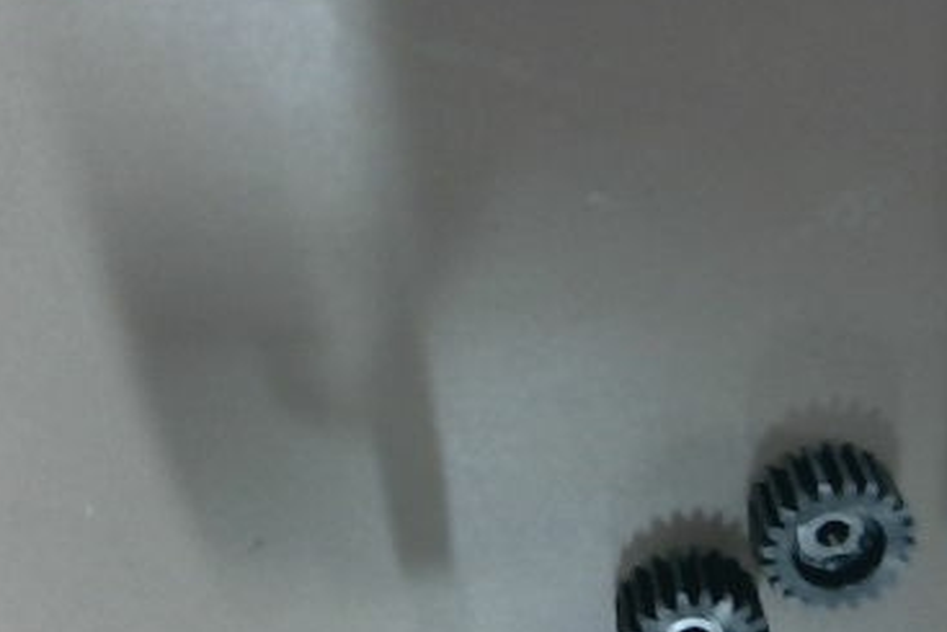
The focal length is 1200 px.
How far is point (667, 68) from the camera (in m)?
0.142
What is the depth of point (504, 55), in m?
0.139
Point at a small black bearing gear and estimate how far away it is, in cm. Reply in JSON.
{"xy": [690, 612], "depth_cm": 16.7}
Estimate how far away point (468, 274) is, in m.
0.151
